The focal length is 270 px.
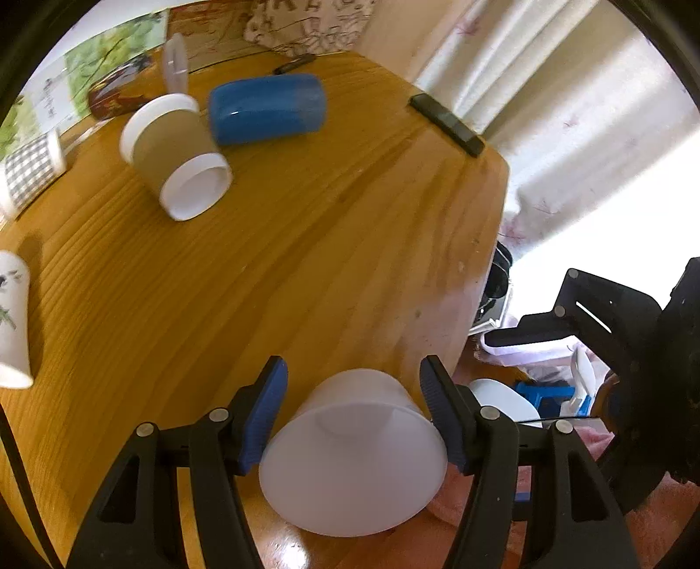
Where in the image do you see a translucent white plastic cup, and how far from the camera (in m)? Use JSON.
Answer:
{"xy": [355, 455], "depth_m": 0.080}

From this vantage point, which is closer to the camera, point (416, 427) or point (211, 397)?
point (416, 427)

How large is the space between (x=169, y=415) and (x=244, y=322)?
83 mm

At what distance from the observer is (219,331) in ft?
0.528

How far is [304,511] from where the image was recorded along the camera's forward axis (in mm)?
74

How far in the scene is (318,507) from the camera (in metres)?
0.075

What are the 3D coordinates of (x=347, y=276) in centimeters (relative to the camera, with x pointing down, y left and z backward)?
(-1.3, 0.3, -21.0)

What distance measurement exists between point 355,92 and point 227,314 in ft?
1.180

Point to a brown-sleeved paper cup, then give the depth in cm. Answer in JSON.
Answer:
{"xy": [175, 153], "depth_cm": 12.9}

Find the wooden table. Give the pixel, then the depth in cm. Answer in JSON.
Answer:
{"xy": [328, 245], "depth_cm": 21.3}

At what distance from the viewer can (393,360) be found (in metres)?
0.201

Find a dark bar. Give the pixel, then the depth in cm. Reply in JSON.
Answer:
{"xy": [446, 123], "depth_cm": 36.1}

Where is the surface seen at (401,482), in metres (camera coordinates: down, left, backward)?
(0.068, -0.018, -0.077)

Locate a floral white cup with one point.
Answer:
(13, 320)

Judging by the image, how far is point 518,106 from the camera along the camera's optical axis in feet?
1.308

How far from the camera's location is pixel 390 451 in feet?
0.263

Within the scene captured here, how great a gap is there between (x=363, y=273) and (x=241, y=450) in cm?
16.9

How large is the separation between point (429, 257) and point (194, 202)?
0.690ft

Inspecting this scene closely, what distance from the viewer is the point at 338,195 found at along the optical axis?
0.767 feet

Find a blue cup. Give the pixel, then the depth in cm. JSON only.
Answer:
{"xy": [267, 107], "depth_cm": 18.6}

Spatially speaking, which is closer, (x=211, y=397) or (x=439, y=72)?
(x=211, y=397)

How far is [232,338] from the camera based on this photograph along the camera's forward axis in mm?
163

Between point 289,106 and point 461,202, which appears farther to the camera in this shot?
point 461,202
